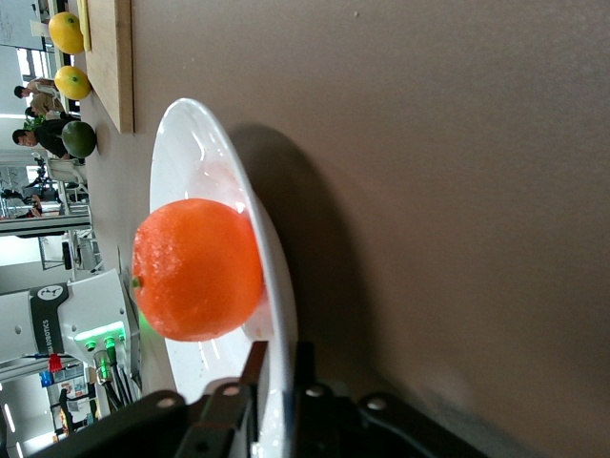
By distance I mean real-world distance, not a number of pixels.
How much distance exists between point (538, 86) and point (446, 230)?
0.04m

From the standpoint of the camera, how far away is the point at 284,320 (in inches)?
5.10

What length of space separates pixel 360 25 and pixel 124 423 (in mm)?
144

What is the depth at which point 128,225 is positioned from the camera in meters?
0.59

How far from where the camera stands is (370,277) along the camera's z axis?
137 mm

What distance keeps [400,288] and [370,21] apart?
0.295ft

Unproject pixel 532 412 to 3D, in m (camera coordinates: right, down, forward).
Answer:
(0.057, 0.046, 0.093)

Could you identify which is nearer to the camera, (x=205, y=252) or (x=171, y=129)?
(x=205, y=252)

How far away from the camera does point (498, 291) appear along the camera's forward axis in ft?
0.32

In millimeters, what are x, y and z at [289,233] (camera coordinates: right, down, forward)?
(-9, 1, 181)

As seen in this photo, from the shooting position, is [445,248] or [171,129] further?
[171,129]

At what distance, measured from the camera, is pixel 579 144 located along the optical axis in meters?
0.08

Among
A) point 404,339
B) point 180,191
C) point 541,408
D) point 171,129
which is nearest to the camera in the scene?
point 541,408

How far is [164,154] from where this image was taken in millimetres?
234

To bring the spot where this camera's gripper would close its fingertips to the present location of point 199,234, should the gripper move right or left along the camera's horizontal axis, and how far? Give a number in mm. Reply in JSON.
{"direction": "left", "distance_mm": 36}

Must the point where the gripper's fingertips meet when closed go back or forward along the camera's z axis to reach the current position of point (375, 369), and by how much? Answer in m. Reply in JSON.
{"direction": "back", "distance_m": 0.023}

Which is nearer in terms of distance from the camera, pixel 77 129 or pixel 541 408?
pixel 541 408

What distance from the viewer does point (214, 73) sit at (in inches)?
9.17

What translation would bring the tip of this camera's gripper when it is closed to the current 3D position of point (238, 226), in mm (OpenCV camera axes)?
(-21, -62, 6)

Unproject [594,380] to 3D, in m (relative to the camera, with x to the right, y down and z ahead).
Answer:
(0.064, 0.033, 0.081)

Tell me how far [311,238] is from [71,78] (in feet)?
2.64

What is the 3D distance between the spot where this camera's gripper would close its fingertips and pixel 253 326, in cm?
4.6

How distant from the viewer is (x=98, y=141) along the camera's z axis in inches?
31.40

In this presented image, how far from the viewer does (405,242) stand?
4.77 inches

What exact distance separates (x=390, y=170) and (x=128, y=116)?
0.43 m

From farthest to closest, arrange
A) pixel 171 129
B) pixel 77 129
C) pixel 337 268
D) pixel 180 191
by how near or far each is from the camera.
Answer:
pixel 77 129 > pixel 180 191 > pixel 171 129 > pixel 337 268

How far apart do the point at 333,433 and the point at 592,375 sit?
61 millimetres
